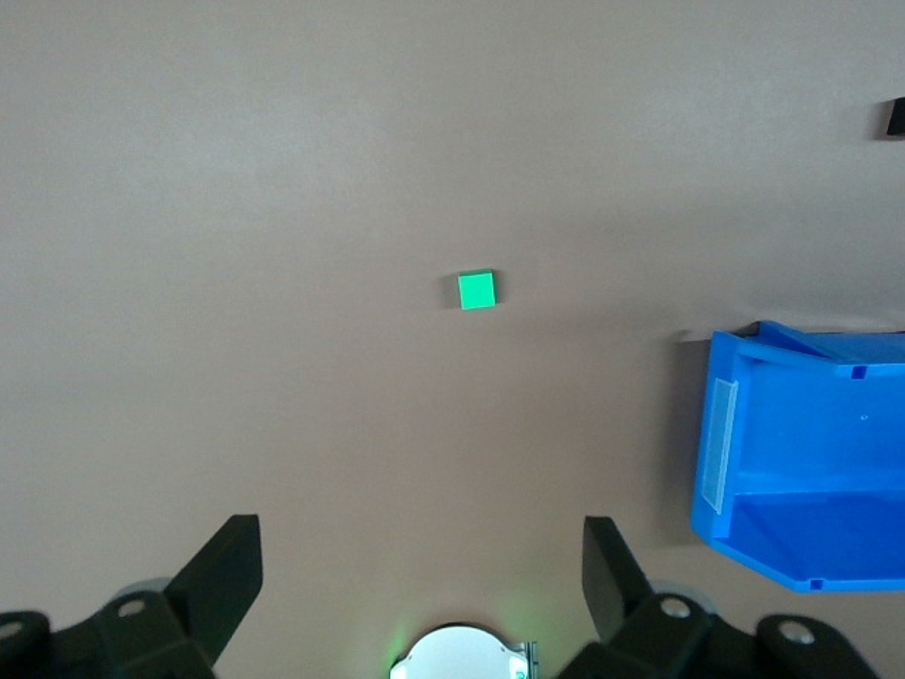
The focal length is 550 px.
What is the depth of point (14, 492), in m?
0.67
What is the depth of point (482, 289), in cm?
57.9
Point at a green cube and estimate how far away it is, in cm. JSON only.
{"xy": [475, 283], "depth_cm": 57.8}
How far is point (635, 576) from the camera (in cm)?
11.9
